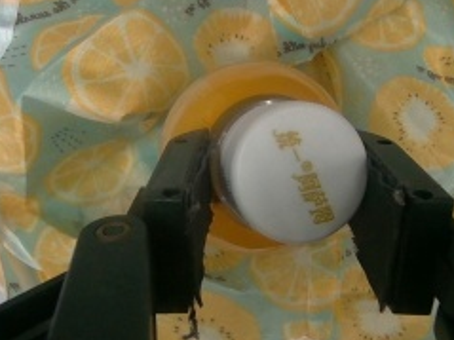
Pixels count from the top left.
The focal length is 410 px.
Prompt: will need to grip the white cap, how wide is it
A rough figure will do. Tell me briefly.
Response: Roughly 33 mm.

